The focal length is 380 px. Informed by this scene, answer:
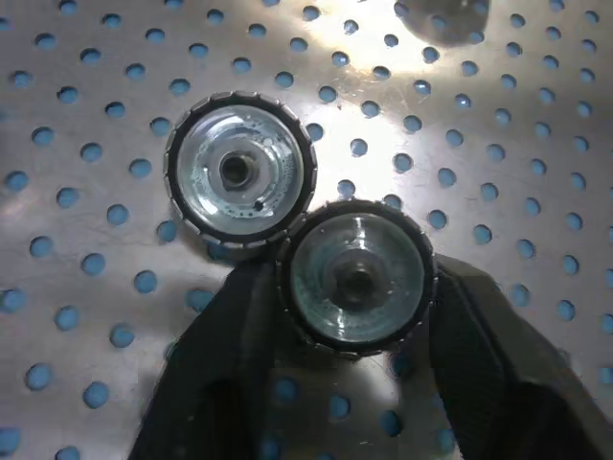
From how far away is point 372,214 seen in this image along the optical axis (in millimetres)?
90

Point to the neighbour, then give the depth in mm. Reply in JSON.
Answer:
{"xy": [240, 172], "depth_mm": 100}

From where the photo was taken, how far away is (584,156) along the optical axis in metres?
0.14

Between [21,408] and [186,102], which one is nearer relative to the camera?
[21,408]

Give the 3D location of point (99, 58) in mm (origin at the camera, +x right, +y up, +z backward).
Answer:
(-77, 65, -138)

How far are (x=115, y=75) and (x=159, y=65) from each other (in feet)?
0.05

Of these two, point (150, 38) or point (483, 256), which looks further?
point (150, 38)

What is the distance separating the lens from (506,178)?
0.13 m

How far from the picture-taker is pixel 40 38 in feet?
0.46

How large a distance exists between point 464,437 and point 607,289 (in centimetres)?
8.6

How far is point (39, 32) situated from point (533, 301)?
0.656ft

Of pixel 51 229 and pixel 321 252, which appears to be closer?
pixel 321 252

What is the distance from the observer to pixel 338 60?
0.14 meters

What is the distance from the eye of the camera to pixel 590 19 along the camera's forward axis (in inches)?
6.51

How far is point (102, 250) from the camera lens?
0.11 meters

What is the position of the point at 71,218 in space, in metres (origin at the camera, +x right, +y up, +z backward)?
(-0.073, 0.004, -0.117)

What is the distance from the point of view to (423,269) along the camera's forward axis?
0.296ft

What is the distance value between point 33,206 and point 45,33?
0.07 metres
